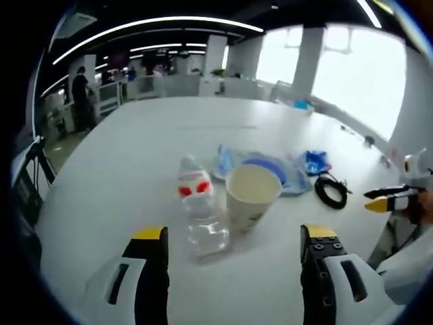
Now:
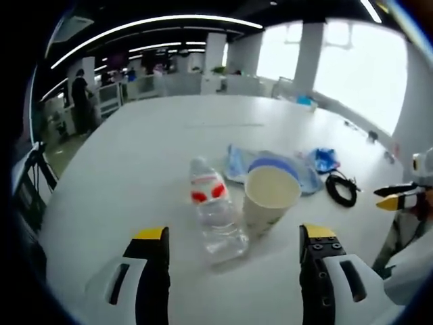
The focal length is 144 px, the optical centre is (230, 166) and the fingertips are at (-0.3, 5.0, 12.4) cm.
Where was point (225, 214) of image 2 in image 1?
[209, 209]
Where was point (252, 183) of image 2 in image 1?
[234, 179]
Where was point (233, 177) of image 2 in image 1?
[221, 175]
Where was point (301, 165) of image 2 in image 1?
[290, 167]
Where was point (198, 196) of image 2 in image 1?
[184, 191]
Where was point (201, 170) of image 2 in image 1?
[190, 168]
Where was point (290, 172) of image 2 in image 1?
[275, 172]
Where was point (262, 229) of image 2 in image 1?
[245, 225]
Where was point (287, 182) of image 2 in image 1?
[268, 180]
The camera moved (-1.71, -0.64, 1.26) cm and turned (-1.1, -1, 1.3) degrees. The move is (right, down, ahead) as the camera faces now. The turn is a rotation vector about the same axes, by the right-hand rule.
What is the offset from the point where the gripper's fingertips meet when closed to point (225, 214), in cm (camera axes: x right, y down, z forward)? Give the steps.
Match in image 1: (209, 209)
Lens distortion: too large to triangulate
Estimated depth ≈ 16.8 cm
Right of the camera ≈ -0.6 cm
Down from the camera ≈ 5.8 cm
From the fingertips = (right, down, depth) - fingertips = (-0.6, 5.8, 16.8) - (-0.3, 5.0, 12.4) = (-0.3, 0.8, 4.4) cm
Between the fingers? no
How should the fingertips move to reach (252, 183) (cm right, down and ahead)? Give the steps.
Match in image 1: (234, 179)
Lens distortion: too large to triangulate
Estimated depth ≈ 18.3 cm
Right of the camera = (x - centre x) * depth / focal length = (252 - 230) * 18.3 / 144 = 2.8 cm
Down from the camera = (y - centre y) * depth / focal length = (183 - 166) * 18.3 / 144 = 2.2 cm
From the fingertips = (right, down, depth) - fingertips = (2.8, 2.2, 18.3) - (-0.3, 5.0, 12.4) = (3.1, -2.8, 5.9) cm
Between the fingers? no
